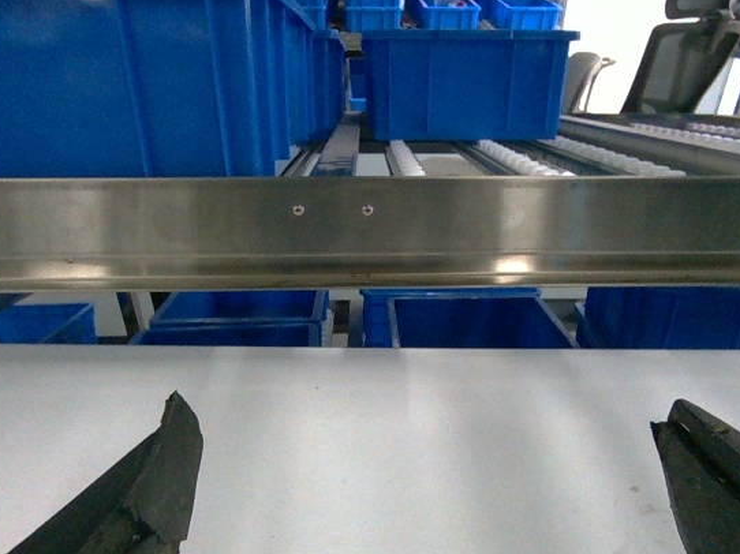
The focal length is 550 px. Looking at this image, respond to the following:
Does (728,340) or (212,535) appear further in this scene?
(728,340)

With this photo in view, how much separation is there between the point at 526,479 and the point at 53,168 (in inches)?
17.88

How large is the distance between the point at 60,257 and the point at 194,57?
20.2cm

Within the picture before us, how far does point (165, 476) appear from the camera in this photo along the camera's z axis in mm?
82

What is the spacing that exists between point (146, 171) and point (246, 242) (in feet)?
0.320

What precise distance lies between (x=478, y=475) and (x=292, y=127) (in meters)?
0.436

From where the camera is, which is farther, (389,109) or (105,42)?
(389,109)

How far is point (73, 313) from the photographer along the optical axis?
1.382 meters

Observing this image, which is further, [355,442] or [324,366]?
[324,366]

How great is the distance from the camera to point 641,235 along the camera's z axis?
482 mm

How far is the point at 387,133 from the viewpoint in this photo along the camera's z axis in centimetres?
93.4

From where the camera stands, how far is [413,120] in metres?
0.929

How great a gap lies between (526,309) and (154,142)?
3.144 feet

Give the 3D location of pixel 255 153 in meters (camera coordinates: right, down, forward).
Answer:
(-0.092, -0.100, 0.458)

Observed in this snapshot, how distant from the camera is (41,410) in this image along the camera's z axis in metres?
0.482

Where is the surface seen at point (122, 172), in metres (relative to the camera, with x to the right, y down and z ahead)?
(-0.204, -0.086, 0.465)

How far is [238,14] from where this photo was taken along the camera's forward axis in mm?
420

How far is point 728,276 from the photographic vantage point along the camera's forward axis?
1.625 ft

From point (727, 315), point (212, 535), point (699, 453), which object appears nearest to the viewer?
point (699, 453)

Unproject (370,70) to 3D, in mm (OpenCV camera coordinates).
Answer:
(2, -332, 903)

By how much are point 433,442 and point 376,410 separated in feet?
0.199

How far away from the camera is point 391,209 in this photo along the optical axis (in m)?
0.467

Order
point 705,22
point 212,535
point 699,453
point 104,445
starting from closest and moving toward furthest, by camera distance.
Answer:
point 699,453
point 212,535
point 104,445
point 705,22
